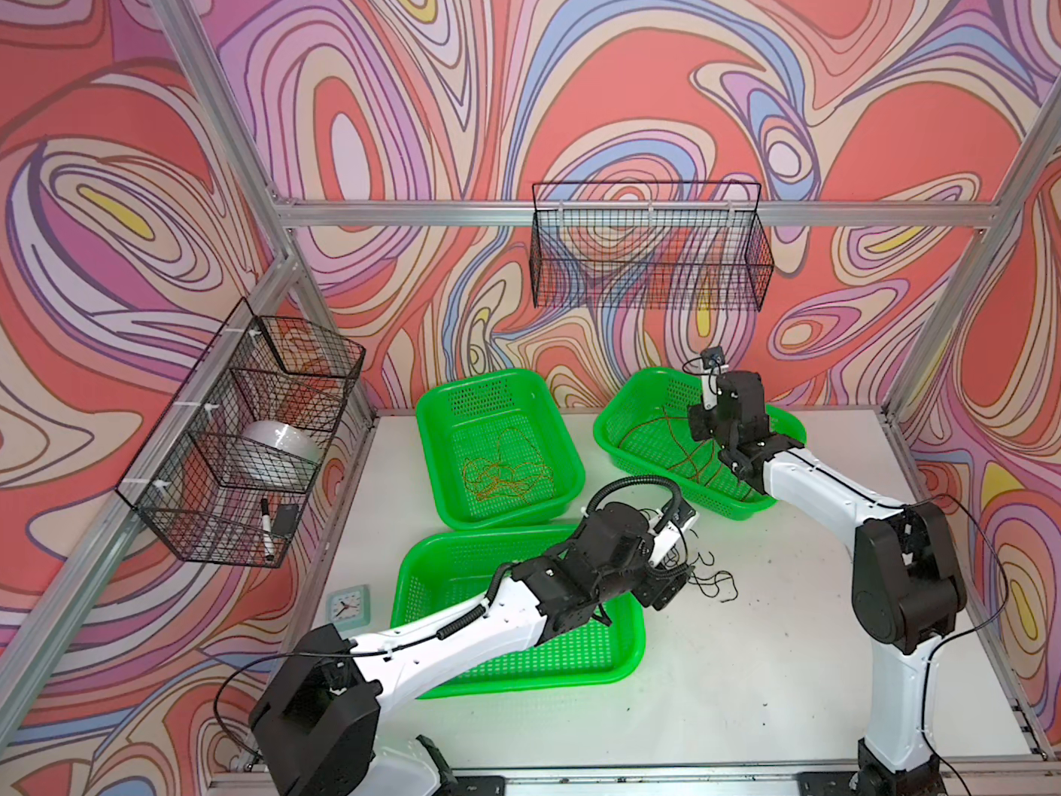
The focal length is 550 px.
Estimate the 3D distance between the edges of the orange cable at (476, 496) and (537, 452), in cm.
15.6
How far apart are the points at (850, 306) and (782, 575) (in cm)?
55.5
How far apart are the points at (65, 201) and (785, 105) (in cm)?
92.1
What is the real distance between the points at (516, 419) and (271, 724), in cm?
84.3
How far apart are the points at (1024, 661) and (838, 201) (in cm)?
81.7
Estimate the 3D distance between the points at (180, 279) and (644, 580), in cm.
73.0
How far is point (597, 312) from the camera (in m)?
1.107
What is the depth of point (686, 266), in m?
1.035
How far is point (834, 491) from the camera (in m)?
0.621
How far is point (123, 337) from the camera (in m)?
0.641
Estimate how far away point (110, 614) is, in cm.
62.9
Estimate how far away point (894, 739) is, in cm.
62.9
